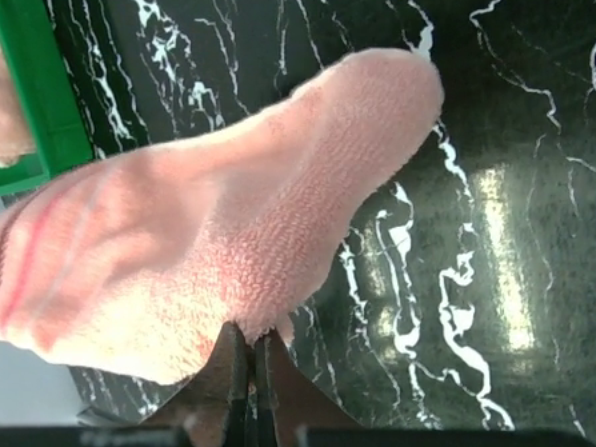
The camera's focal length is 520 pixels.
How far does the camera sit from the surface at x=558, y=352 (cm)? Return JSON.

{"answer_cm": 29.6}

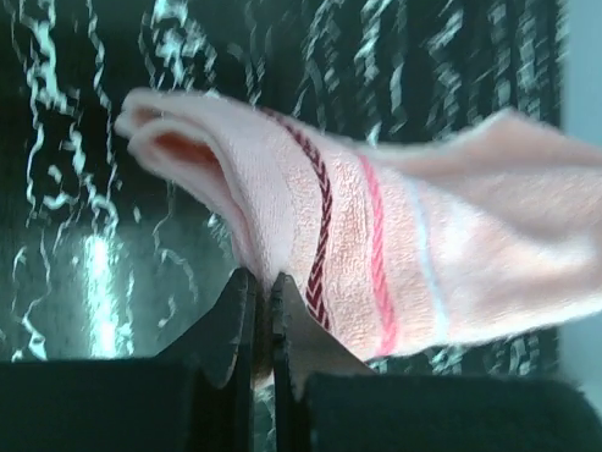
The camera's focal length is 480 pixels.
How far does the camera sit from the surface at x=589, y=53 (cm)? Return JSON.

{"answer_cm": 74.8}

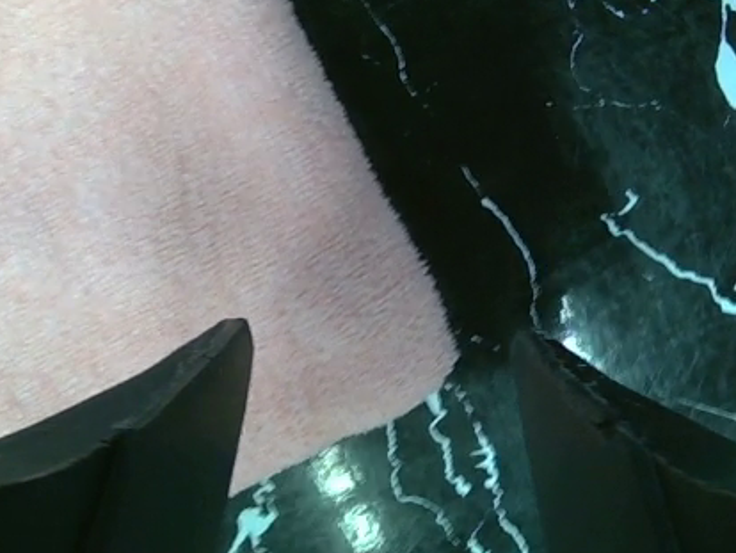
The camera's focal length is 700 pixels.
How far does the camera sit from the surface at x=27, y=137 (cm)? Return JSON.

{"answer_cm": 17.5}

